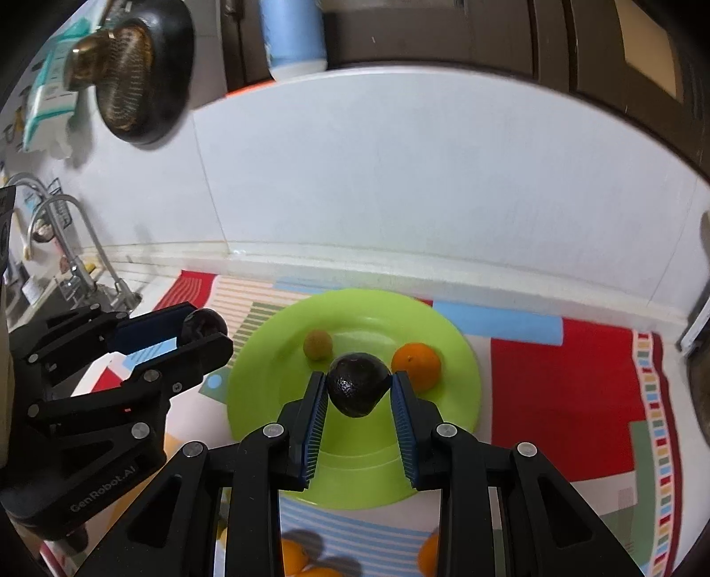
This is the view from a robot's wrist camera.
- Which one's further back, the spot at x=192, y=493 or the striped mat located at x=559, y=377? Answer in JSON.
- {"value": "striped mat located at x=559, y=377"}
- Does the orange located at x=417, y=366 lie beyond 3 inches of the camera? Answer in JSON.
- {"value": true}
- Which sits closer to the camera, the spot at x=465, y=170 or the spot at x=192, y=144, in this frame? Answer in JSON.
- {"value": "spot at x=465, y=170"}
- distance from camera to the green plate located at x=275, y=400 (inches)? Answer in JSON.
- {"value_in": 8.7}
